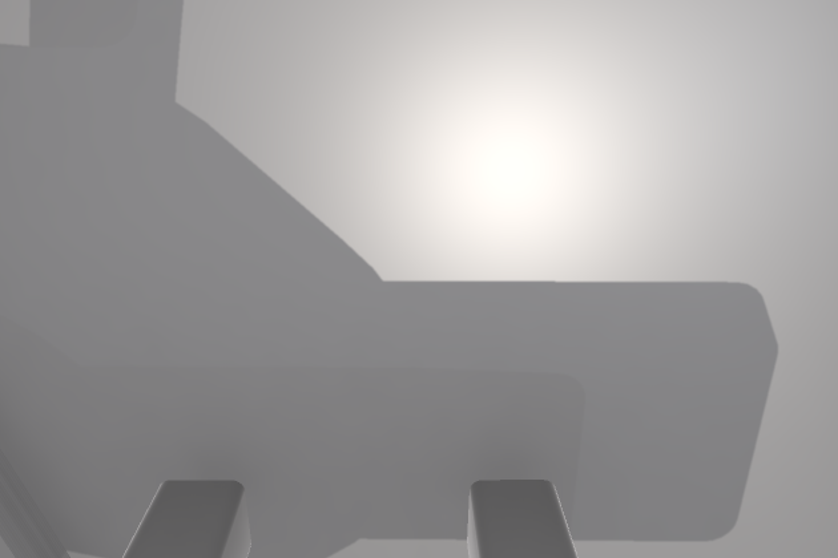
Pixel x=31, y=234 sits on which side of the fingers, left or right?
left

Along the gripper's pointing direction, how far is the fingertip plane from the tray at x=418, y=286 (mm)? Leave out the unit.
10

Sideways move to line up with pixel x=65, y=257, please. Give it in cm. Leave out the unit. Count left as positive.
+4

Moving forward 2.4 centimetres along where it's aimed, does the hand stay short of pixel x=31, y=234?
No

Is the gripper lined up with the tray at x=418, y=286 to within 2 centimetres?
No

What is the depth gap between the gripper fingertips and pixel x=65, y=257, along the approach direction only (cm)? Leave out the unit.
1

